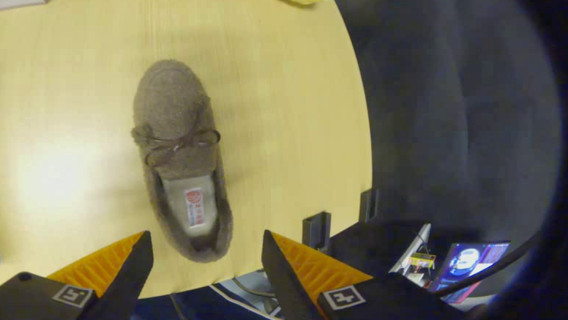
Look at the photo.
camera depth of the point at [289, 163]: 37.0cm
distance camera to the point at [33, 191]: 15.1cm
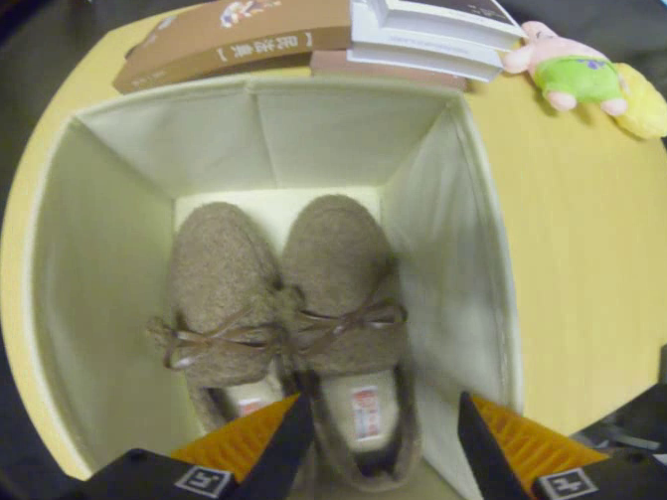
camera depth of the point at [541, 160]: 33.5cm
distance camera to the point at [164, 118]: 13.6cm
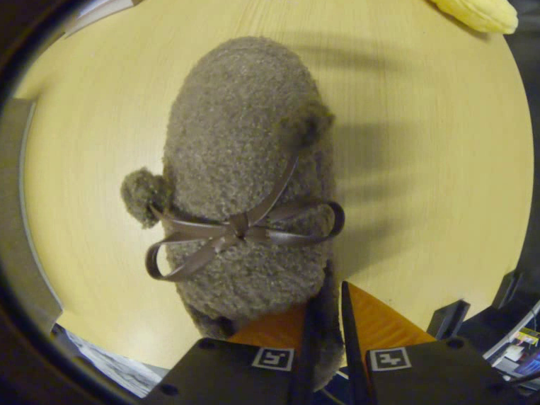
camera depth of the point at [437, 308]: 19.6cm
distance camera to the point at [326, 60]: 14.7cm
